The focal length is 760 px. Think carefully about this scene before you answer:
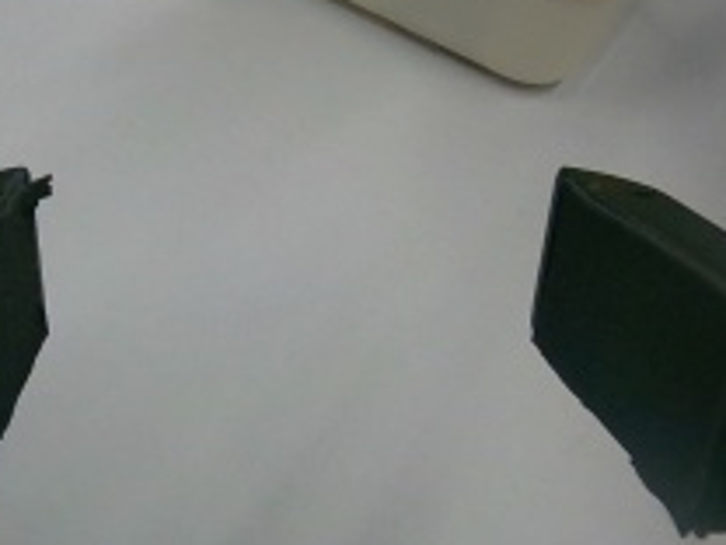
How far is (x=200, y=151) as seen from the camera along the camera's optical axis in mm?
271

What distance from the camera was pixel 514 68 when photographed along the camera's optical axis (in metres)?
0.327

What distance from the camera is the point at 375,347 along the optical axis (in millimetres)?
231

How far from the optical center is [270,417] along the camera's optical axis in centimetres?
20.8

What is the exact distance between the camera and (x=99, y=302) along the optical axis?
8.59 inches

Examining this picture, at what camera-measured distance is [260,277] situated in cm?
23.8

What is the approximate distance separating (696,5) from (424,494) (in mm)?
328

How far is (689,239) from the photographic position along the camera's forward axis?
0.092 meters

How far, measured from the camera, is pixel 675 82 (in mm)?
364

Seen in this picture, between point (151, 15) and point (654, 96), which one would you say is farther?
point (654, 96)

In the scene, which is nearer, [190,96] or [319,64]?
[190,96]

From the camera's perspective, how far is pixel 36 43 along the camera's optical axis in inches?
11.45

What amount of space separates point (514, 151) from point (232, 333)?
14.5 cm

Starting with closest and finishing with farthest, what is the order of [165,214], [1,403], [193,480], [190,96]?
[1,403] → [193,480] → [165,214] → [190,96]

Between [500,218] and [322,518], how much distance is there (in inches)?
5.25

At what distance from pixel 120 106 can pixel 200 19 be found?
7.1 cm

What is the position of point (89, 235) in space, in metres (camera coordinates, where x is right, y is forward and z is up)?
(-0.088, 0.234, 0.012)

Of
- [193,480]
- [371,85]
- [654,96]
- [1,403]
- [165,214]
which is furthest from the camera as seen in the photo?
[654,96]

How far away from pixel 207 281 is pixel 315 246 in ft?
0.130

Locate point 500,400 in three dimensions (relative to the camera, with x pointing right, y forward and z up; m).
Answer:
(0.039, 0.229, -0.037)

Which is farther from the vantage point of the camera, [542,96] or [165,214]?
[542,96]

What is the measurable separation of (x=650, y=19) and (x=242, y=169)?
0.241 m

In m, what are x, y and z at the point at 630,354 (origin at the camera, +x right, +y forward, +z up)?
(0.031, 0.096, -0.010)
